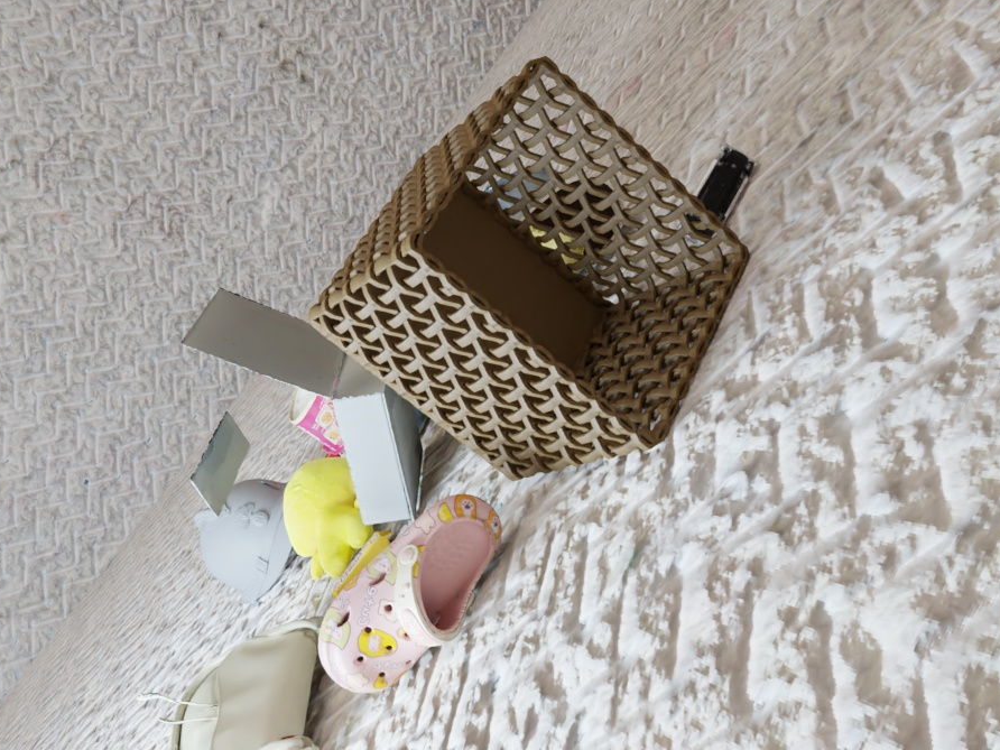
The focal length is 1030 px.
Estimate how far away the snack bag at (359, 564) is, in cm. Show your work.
Edge pixels: (388, 529), (335, 596)
Real span parallel to the image plane ≈ 9.4 cm
Span in the image = sqrt((388 - 335)^2 + (596 - 529)^2) = 85 px
Depth = focal length * real span / span in the image = 1030 * 9.4 / 85 = 113.9 cm
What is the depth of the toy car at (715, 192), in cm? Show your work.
Edge pixels: (742, 153), (695, 233)
Real span parallel to the image plane ≈ 8.9 cm
Span in the image = sqrt((742 - 695)^2 + (233 - 153)^2) = 93 px
Depth = focal length * real span / span in the image = 1030 * 8.9 / 93 = 98.6 cm
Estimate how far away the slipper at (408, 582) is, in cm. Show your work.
Edge pixels: (476, 496), (343, 688)
Real span parallel to the image plane ≈ 19.4 cm
Span in the image = sqrt((476 - 343)^2 + (688 - 496)^2) = 234 px
Depth = focal length * real span / span in the image = 1030 * 19.4 / 234 = 85.4 cm
